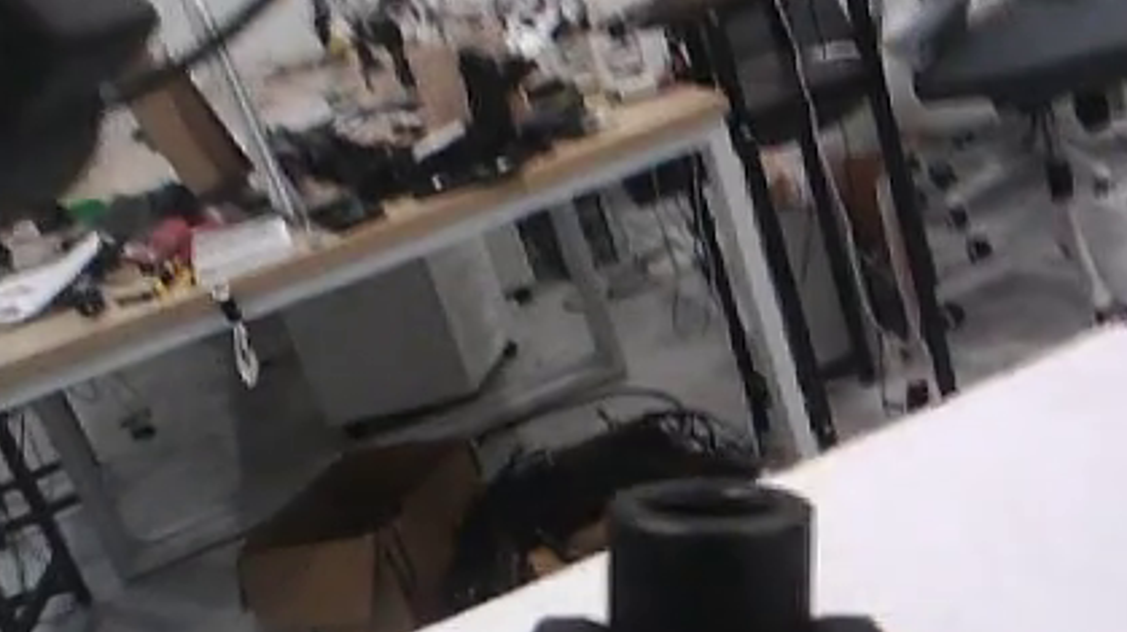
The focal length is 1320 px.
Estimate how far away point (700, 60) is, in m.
2.028
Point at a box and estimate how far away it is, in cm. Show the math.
Location: (345, 563)
Endpoints: (243, 601), (468, 505)
Size in pixels = √((468 - 243)² + (601 - 505)²) = 245 px
Actual size ≈ 37.0 cm
Distance from the camera = focal length · actual size / size in pixels = 1320 · 37.0 / 245 = 199.3 cm
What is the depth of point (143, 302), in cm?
165.2
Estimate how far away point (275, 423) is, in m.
3.287
